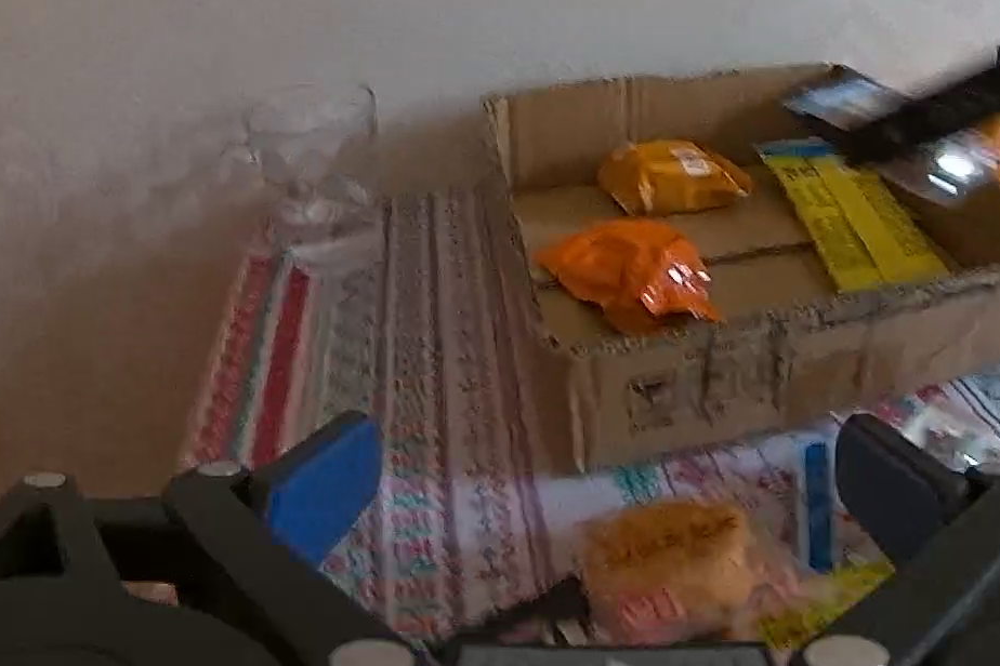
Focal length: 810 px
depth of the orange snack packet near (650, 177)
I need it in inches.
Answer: About 18.6 inches
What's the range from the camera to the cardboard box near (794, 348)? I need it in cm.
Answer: About 31.2 centimetres
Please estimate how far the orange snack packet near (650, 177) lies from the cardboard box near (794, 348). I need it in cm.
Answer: About 18.5 centimetres
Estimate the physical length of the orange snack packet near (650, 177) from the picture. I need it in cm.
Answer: About 8.7 centimetres
